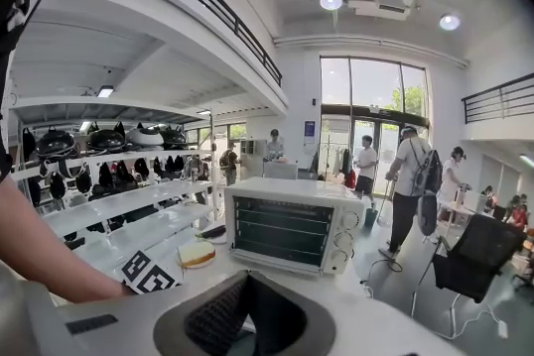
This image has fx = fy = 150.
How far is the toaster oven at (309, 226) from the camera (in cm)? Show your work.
Physical size ≈ 41.4 cm
Opposite edges: (226, 218), (356, 231)
Size in the image = √((356 - 226)² + (231 - 218)²) = 131 px
Depth = focal length · physical size / size in the image = 150 · 41.4 / 131 = 47.4 cm
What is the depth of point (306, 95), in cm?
393.9
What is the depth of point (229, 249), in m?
0.553
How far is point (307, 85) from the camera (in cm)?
383.5
